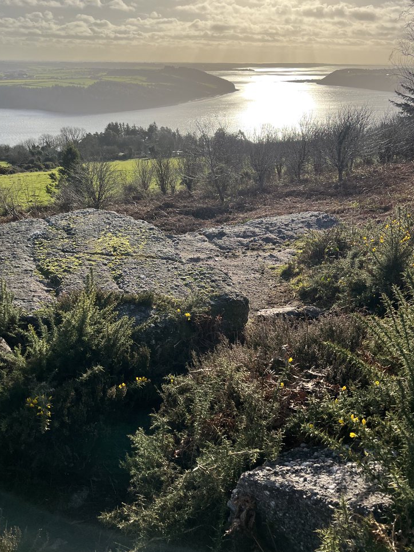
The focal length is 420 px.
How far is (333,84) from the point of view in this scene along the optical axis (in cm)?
7678

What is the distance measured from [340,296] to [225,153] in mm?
26828

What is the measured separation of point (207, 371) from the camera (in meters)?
4.45

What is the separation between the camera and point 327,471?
121 inches

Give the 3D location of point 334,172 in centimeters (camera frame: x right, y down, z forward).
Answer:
(787, -637, 2612)

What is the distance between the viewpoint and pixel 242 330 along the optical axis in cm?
585

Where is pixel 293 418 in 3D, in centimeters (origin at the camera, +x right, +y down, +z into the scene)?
(73, 119, 359)

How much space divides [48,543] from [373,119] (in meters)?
37.4

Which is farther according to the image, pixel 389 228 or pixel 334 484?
pixel 389 228

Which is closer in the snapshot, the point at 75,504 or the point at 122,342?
the point at 75,504

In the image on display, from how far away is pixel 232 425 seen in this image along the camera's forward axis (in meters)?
3.85

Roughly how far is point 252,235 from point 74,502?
815 cm

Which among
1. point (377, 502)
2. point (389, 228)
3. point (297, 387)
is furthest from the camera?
point (389, 228)

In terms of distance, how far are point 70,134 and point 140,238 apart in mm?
60044

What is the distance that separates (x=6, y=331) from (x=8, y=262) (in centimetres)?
183

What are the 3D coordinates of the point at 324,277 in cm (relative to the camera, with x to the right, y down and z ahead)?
(204, 3, 741)

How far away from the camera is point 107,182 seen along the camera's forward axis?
2232cm

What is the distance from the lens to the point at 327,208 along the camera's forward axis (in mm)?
14208

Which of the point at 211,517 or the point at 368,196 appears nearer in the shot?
the point at 211,517

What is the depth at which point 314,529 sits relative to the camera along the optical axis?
2818 mm

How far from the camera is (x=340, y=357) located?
4.18 metres

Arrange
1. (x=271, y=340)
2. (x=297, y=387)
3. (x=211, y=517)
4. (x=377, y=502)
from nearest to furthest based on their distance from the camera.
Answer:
(x=377, y=502) → (x=211, y=517) → (x=297, y=387) → (x=271, y=340)

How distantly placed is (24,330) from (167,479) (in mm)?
2536
